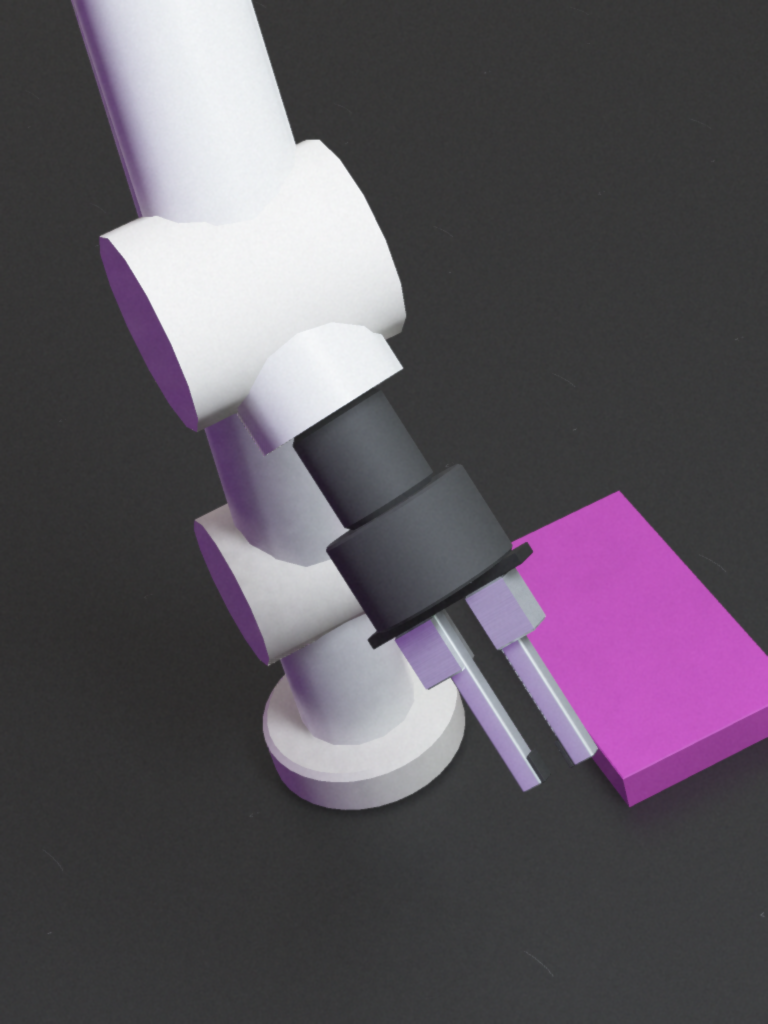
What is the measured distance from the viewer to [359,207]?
103.8cm

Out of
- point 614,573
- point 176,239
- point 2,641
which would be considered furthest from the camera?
point 2,641

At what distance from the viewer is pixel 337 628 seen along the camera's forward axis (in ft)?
4.670

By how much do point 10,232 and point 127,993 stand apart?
0.892 m

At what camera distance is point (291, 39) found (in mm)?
2253

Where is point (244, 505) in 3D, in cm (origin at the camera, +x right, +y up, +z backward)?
(-8.1, 0.4, -135.0)

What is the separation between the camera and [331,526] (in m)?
1.367

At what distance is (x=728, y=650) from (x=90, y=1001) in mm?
458

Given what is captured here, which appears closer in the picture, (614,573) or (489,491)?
(614,573)

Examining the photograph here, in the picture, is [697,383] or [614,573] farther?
[697,383]

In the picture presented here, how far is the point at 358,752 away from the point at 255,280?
52.6 centimetres

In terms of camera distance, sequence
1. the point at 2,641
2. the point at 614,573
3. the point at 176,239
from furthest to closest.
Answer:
1. the point at 2,641
2. the point at 614,573
3. the point at 176,239

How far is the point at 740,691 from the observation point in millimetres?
1460

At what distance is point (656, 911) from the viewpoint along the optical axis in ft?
4.538

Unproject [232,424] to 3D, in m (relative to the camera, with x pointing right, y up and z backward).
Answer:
(-0.084, 0.049, -1.290)

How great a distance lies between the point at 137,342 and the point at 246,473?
0.744ft

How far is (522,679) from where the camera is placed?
1.076 m

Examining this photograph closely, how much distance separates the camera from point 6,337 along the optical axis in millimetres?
1983

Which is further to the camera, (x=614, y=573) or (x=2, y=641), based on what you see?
(x=2, y=641)

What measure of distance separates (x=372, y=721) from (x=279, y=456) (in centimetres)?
24.4

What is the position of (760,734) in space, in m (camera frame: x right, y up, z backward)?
(0.236, -0.140, -1.459)

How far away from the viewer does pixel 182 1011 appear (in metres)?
1.406

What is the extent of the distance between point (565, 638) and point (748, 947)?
264 mm
